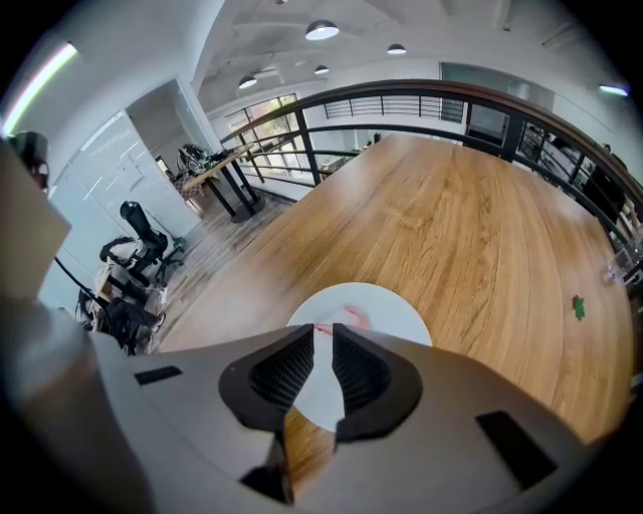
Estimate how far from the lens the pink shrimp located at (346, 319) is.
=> 0.153 metres
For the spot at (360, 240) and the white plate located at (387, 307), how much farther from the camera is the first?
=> 0.072 metres
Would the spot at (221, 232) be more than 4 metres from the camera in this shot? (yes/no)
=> No
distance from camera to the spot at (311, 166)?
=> 1.221 metres
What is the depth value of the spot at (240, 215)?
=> 1.906 metres
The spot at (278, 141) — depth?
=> 5.104 metres
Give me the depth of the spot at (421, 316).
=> 0.138 metres
